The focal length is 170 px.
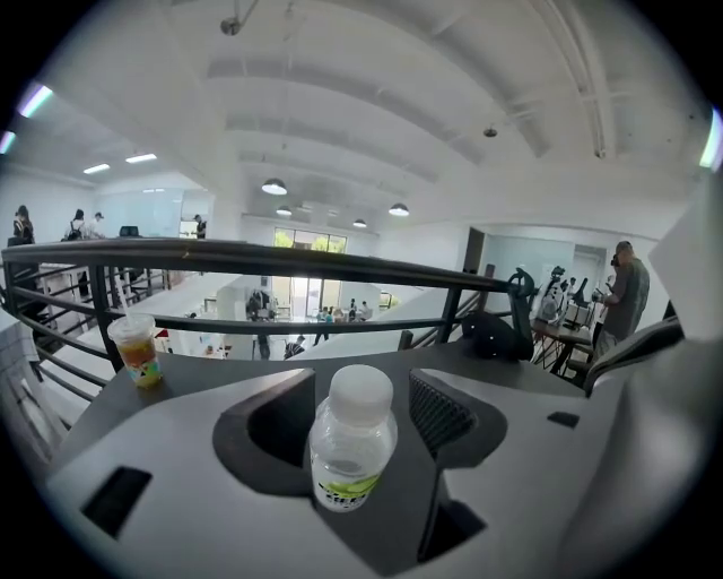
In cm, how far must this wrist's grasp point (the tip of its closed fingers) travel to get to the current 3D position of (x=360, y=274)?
41.3

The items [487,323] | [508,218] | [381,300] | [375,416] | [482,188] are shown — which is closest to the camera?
[375,416]

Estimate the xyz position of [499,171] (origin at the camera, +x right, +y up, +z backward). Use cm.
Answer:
(306.2, 266.6, -282.7)

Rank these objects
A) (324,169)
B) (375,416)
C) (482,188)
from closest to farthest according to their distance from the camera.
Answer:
(375,416) < (482,188) < (324,169)

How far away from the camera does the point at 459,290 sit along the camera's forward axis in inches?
28.67

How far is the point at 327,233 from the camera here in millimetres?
6382

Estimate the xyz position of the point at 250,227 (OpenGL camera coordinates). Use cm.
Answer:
(-421.2, 223.2, -541.7)

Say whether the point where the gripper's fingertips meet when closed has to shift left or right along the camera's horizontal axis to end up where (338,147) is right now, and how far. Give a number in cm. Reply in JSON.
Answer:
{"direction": "left", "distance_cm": 64.2}

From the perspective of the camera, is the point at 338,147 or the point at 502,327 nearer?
the point at 502,327

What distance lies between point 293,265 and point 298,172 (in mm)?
5686

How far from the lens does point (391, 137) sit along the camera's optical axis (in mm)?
3058

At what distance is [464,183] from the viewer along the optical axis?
3697 mm

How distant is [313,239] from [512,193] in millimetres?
6254

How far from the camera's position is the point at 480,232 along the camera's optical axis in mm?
4503

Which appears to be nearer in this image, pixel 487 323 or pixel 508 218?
pixel 487 323

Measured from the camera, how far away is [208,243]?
1.094ft

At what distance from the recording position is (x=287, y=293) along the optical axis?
263.61 inches

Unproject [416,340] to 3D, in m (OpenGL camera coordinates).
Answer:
(0.828, -0.848, -2.638)

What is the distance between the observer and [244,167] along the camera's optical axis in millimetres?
3985

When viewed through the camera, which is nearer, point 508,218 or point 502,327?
point 502,327

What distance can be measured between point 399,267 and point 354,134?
4242 millimetres

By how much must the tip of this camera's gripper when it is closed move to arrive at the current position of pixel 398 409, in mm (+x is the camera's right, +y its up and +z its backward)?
(55, -176, -171)

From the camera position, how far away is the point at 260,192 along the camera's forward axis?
525.1 cm

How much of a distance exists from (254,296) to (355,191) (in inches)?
224.01

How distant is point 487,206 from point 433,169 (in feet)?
5.888

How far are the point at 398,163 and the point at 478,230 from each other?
300.8 cm

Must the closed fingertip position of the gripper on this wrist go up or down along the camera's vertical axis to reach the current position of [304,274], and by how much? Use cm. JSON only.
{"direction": "up", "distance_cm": 9.2}
